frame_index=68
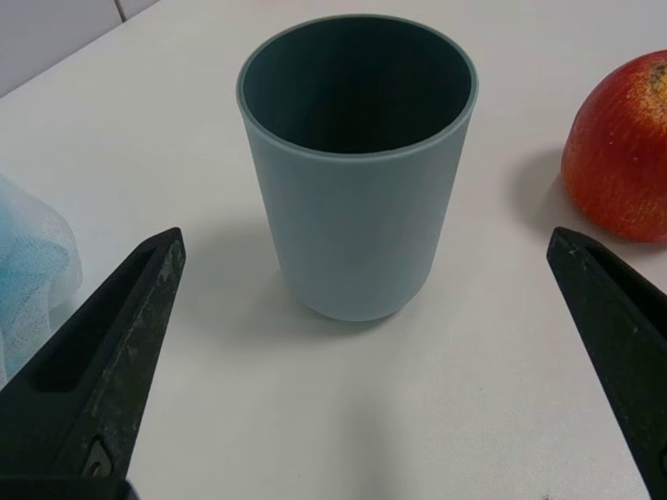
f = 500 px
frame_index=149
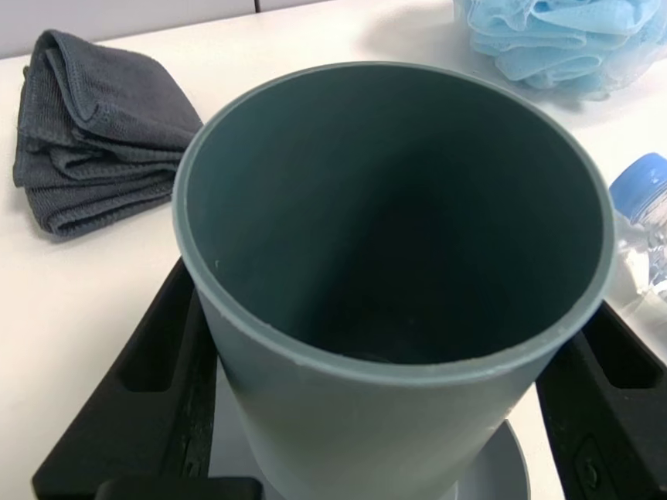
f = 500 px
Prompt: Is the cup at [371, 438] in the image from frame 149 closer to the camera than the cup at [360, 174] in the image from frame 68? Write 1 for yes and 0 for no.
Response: 1

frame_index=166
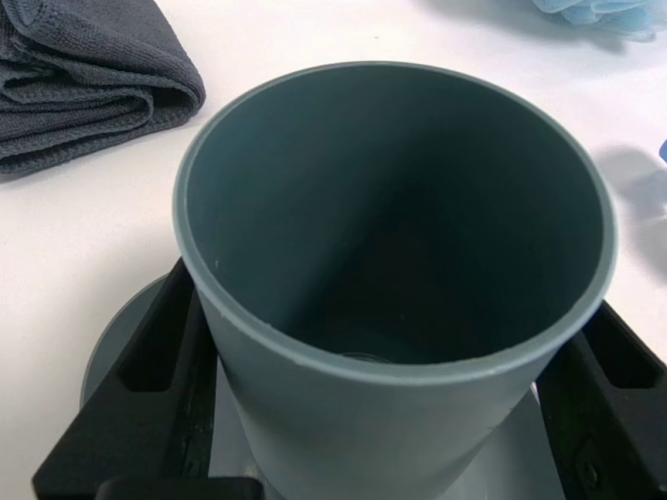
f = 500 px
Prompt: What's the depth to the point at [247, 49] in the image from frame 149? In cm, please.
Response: 37.3cm

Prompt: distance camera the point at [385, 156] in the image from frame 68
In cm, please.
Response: 12.6cm

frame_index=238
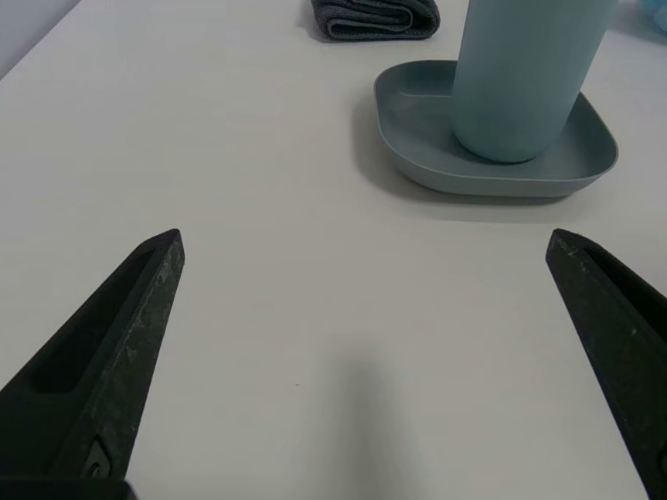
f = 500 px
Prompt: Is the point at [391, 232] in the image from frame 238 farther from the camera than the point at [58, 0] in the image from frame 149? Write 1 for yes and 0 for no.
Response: 0

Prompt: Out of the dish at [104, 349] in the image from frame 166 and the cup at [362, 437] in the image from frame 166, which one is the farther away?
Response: the dish

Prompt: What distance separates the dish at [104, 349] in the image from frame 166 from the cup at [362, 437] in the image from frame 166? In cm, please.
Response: 11.3cm

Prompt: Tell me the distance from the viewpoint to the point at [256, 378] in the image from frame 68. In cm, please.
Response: 20.1cm

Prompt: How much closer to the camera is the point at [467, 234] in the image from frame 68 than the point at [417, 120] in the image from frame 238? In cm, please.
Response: 8.3cm

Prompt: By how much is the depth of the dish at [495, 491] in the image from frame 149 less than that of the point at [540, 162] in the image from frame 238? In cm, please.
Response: 11.4cm

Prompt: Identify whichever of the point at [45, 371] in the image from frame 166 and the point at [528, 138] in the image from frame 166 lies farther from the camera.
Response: the point at [45, 371] in the image from frame 166

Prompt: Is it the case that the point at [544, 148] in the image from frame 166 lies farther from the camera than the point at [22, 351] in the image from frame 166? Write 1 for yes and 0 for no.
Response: 0

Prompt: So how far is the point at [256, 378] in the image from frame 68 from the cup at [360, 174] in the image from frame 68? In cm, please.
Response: 10.7cm

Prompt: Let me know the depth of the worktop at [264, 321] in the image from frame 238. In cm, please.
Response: 21.3cm

